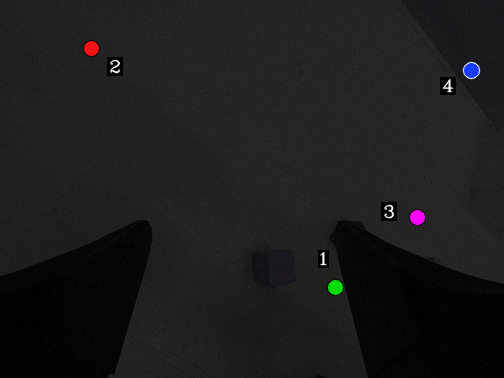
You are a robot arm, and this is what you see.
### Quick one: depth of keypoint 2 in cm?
The camera is 25.4 centimetres from keypoint 2.

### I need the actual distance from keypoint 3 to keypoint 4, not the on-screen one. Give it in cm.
roughly 29.0 centimetres

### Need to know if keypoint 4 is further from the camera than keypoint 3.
yes

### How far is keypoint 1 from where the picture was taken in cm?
About 34.8 centimetres.

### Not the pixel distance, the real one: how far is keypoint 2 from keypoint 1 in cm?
It's about 33.6 centimetres.

